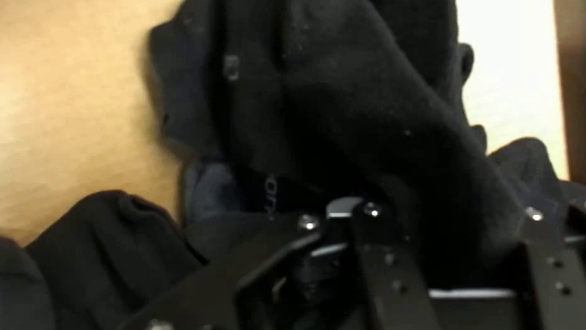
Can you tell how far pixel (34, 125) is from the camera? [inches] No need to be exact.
9
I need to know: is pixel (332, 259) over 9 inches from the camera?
No.
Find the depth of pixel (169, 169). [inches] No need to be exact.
10
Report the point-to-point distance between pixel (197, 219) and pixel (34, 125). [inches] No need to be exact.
4
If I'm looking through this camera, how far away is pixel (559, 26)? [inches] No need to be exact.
9
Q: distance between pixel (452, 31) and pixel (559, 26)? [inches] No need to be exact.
3
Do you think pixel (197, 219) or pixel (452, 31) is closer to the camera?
pixel (452, 31)
